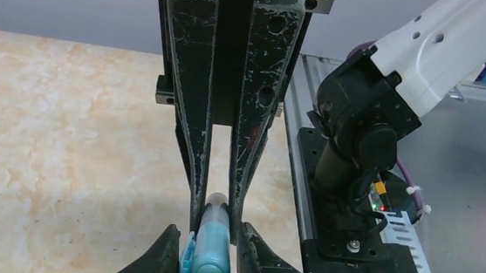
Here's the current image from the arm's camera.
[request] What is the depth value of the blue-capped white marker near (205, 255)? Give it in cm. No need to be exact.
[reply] 13 centimeters
